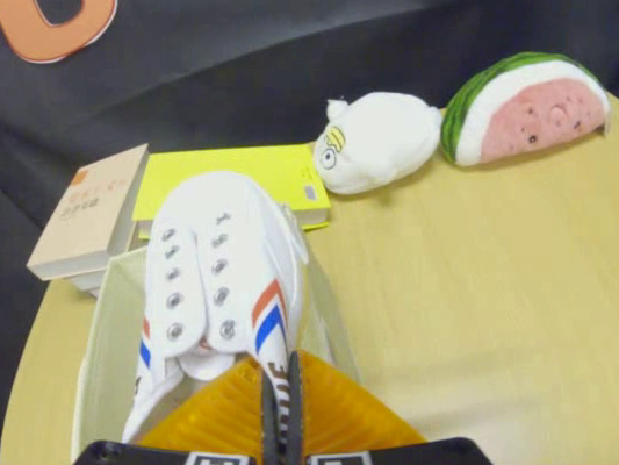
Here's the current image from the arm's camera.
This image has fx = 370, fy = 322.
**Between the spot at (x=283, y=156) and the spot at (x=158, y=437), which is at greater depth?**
I'd go with the spot at (x=283, y=156).

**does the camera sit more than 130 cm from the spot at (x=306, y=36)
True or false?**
False.

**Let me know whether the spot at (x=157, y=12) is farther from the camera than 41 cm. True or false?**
True.

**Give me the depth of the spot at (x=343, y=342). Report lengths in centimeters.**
I'd estimate 35.9 cm.

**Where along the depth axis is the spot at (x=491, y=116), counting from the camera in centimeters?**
I'd say 43.7 cm.

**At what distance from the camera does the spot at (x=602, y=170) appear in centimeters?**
I'd say 42.1 cm.

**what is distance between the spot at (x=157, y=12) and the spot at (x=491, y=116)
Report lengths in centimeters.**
~59.4 cm

